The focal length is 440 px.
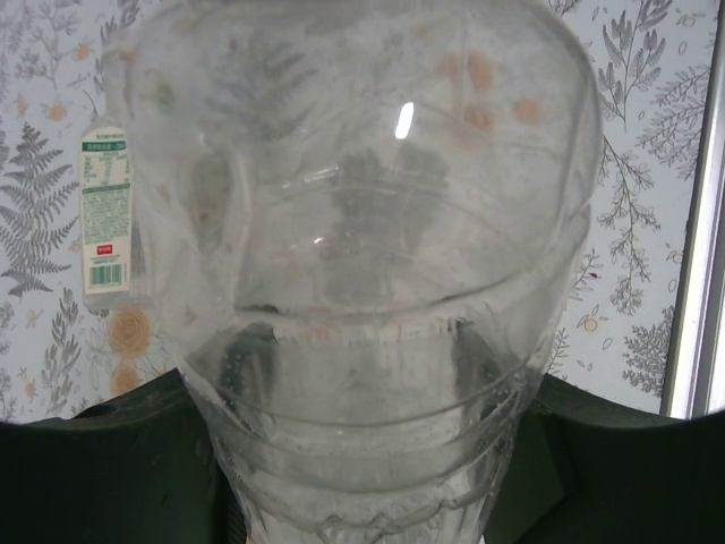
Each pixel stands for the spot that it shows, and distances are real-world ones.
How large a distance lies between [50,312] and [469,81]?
39.0 cm

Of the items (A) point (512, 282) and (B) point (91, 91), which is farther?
(B) point (91, 91)

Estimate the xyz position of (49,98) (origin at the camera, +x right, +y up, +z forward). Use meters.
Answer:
(-0.280, 0.159, 0.398)

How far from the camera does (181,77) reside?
36.2cm

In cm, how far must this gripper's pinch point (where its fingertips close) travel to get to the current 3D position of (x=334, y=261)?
18.5

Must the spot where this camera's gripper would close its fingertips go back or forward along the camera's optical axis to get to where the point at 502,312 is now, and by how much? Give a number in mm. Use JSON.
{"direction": "forward", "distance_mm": 151}

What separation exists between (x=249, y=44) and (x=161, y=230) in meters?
0.164

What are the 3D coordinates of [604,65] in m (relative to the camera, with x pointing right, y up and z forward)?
(0.158, 0.134, 0.282)

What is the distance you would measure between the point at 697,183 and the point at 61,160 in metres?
0.486

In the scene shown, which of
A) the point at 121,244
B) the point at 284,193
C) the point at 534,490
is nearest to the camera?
the point at 534,490

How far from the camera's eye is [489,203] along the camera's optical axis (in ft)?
1.021

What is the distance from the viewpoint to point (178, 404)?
0.262ft

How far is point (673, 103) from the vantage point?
0.889 feet

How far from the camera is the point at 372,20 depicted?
0.331 m

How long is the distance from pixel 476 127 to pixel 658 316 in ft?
0.554

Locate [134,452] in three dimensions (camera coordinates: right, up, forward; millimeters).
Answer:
(-32, -25, 62)

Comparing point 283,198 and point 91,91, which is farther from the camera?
point 91,91

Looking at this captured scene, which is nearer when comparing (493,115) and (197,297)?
(493,115)

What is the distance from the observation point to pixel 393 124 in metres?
0.326

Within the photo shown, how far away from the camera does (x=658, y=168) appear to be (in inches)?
10.64

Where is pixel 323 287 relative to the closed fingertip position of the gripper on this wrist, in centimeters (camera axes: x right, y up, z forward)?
(-2.7, 0.8, 18.1)

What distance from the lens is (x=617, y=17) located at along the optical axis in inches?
11.12

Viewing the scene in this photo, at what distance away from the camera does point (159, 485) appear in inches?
2.73

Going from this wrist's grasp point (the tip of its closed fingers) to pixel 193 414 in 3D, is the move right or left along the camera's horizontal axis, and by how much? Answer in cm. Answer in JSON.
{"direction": "left", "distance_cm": 3.2}

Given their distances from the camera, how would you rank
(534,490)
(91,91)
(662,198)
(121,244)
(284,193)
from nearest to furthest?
(534,490) < (662,198) < (121,244) < (284,193) < (91,91)

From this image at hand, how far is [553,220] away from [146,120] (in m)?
0.319
